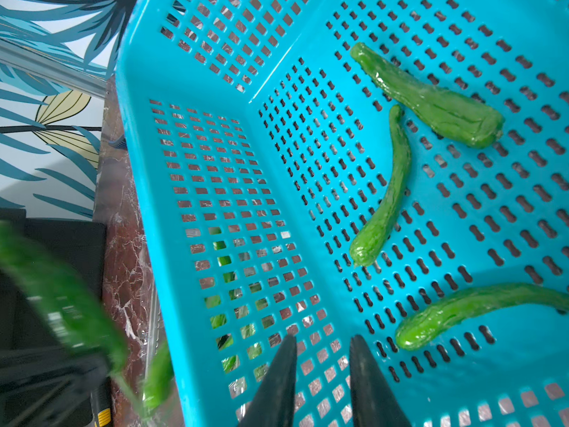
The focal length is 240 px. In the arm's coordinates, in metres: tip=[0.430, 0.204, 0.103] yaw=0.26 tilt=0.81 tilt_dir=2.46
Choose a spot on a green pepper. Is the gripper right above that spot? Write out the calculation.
Green pepper: pixel (456, 116)
Where the gripper would land: (386, 307)
Offset right in the image ≈ 0.052 m
Offset up in the image ≈ 0.108 m
Image right, in the arm's axes = (cos(yaw), sin(yaw)) = (cos(0.26), sin(0.26)) = (0.966, 0.257)
Image up, in the arm's axes = (-sin(yaw), cos(yaw)) = (-0.257, 0.966)
Move = offset right × image right + offset up × image up = 0.052 × (0.966, 0.257) + 0.108 × (-0.257, 0.966) = (0.022, 0.118) m
Goal = tip + move = (0.430, 0.204) + (0.022, 0.118) = (0.452, 0.322) m
Length of the move = √(0.022² + 0.118²) = 0.120 m
Lined up (within 0.02 m)? 0.120 ≥ 0.02, so no
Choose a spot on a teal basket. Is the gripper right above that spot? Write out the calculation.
Teal basket: pixel (254, 111)
Where the gripper would land: (386, 307)
Offset right in the image ≈ -0.130 m
Offset up in the image ≈ 0.170 m
Image right, in the arm's axes = (cos(yaw), sin(yaw)) = (cos(0.26), sin(0.26)) = (0.966, 0.257)
Image up, in the arm's axes = (-sin(yaw), cos(yaw)) = (-0.257, 0.966)
Move = offset right × image right + offset up × image up = -0.130 × (0.966, 0.257) + 0.170 × (-0.257, 0.966) = (-0.169, 0.131) m
Goal = tip + move = (0.430, 0.204) + (-0.169, 0.131) = (0.261, 0.335) m
Length of the move = √((-0.169)² + 0.131²) = 0.214 m
Lined up (within 0.02 m)? 0.214 ≥ 0.02, so no
